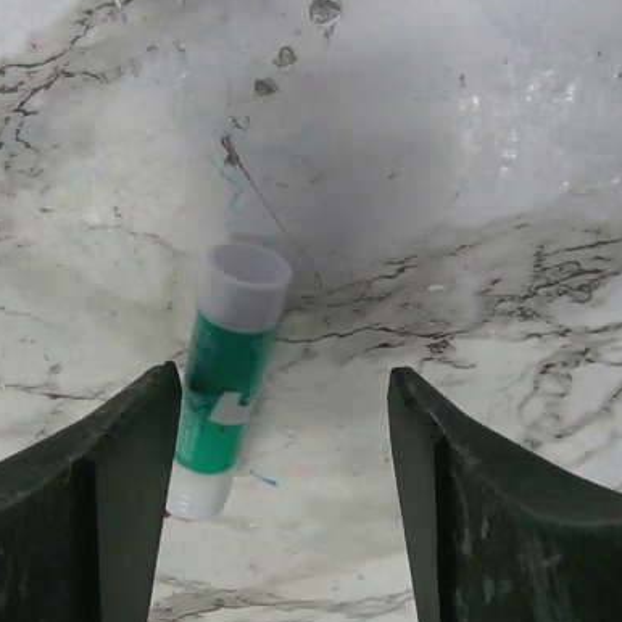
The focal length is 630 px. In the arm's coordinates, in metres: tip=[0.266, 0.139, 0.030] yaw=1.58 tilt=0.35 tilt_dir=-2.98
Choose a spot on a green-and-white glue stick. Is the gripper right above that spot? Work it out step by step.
Green-and-white glue stick: pixel (245, 279)
Where the gripper would land: (288, 337)
Error right in the image: about -0.008 m
Error up in the image: about 0.022 m
Image right, in the arm's axes = (cos(yaw), sin(yaw)) = (cos(1.58), sin(1.58)) = (-0.009, 1.000)
Image up, in the arm's axes = (-sin(yaw), cos(yaw)) = (-1.000, -0.009)
Move = error right * image right + error up * image up = -0.008 * (-0.009, 1.000) + 0.022 * (-1.000, -0.009) = (-0.022, -0.008) m
Goal = tip + move = (0.266, 0.139) + (-0.022, -0.008) = (0.244, 0.131) m
Length of the move = sqrt((-0.022)^2 + (-0.008)^2) = 0.023 m
Lined up (within 0.02 m)? 0.023 >= 0.02, so no
